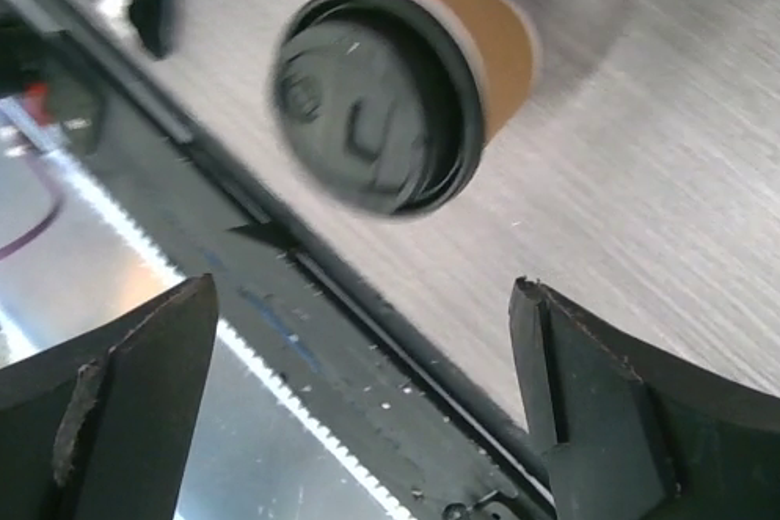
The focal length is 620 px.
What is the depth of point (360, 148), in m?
0.22
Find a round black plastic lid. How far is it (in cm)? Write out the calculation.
Pixel: (350, 107)
Endpoints: (329, 20), (377, 212)
Span in the image = √((377 - 329)² + (212 - 20)²) = 198 px
Physical span ≈ 6.9 cm
Distance from the camera = focal length × physical span / span in the image = 620 × 6.9 / 198 = 21.6 cm
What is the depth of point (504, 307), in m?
0.35
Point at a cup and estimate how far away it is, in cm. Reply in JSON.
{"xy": [399, 77], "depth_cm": 20.1}
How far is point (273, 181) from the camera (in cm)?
41.5
